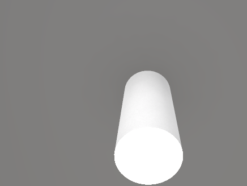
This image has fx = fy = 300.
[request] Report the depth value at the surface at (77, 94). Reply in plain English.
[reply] About 7.8 inches.
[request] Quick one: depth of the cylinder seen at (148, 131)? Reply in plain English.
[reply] About 4.8 inches from the camera.
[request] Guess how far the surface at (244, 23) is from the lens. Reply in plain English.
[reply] Estimated at 6.8 inches.
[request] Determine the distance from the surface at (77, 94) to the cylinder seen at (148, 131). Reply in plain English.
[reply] Straight line: 3.4 inches.
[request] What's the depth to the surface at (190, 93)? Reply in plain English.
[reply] 7.6 inches, roughly.
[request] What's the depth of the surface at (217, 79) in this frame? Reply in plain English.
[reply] About 7.4 inches from the camera.
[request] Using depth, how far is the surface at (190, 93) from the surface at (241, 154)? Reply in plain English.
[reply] About 2.5 inches.
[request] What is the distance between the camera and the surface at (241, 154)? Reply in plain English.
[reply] It's about 8.2 inches away.
